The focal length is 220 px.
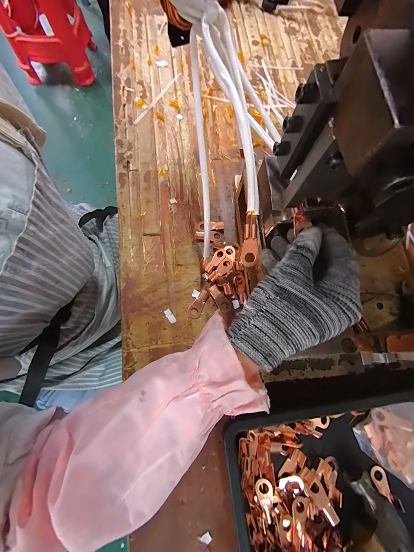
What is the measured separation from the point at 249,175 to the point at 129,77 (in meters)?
0.39

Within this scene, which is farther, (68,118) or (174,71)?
(68,118)

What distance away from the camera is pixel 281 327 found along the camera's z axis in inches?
5.79

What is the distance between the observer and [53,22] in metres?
1.00

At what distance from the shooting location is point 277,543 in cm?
23.0

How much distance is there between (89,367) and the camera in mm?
400

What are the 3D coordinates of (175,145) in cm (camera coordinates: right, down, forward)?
(-5.5, -22.7, 37.8)

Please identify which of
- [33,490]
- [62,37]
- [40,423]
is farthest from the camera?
[62,37]

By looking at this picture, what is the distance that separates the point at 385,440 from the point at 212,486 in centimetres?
21.5

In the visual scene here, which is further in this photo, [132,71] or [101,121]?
[101,121]

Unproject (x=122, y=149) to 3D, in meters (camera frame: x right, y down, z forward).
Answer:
(-0.143, -0.215, 0.367)

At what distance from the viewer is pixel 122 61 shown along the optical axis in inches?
16.19

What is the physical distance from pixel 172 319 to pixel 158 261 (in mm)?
87

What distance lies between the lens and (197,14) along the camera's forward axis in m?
0.19

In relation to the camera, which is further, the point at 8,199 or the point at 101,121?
the point at 101,121

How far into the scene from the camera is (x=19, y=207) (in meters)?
0.20

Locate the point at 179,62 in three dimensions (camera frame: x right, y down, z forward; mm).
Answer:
(-53, -420, 427)

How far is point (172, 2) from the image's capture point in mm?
192

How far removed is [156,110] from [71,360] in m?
0.47

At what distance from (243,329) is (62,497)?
156 millimetres

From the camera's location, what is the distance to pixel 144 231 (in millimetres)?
335

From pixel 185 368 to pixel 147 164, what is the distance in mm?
336

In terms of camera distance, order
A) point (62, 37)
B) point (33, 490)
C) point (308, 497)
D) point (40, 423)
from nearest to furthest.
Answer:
point (33, 490), point (40, 423), point (308, 497), point (62, 37)
